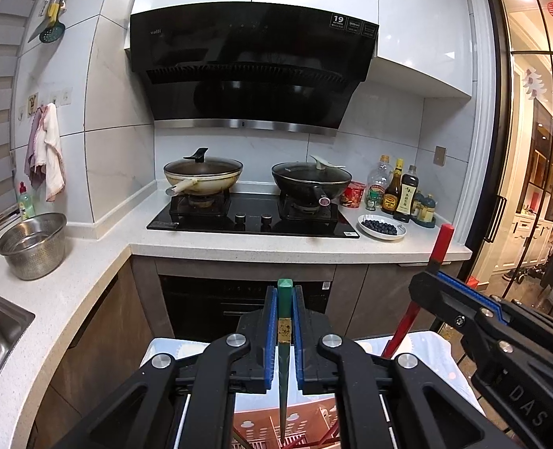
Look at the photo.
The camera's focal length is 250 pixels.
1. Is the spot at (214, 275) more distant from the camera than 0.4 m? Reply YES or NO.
YES.
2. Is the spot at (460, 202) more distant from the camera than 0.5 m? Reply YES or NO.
YES.
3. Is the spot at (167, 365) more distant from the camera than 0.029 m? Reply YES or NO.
YES.
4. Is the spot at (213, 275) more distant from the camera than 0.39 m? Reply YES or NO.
YES.
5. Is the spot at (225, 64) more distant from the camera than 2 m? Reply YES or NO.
NO.
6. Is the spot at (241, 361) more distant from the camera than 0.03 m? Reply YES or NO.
YES.
